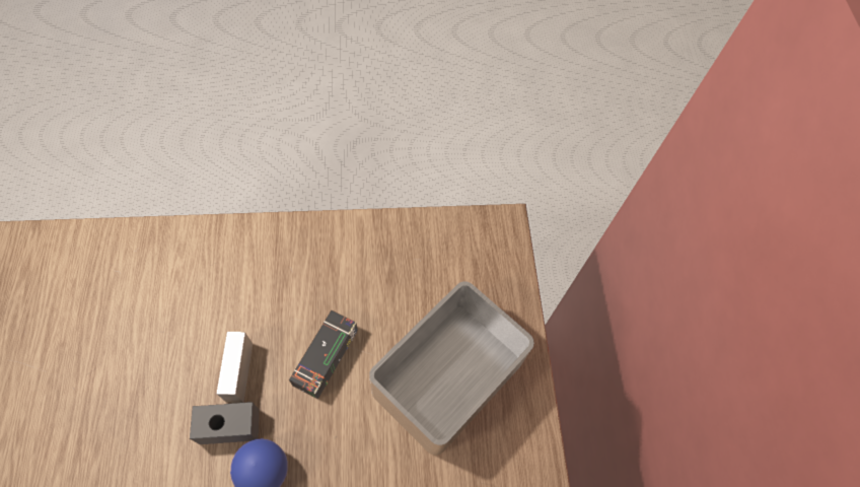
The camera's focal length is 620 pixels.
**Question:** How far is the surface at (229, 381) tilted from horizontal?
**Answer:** roughly 0°

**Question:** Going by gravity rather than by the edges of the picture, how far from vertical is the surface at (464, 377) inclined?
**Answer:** roughly 90°

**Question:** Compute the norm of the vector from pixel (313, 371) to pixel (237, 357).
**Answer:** roughly 8 cm

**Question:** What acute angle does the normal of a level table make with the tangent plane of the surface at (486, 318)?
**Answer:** roughly 0°

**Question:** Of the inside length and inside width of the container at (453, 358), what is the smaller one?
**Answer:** roughly 10 cm

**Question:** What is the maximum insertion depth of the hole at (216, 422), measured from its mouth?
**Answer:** roughly 3 cm

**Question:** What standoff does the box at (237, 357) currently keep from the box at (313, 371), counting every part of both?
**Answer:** roughly 5 cm

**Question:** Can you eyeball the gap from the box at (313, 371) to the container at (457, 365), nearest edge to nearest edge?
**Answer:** roughly 5 cm

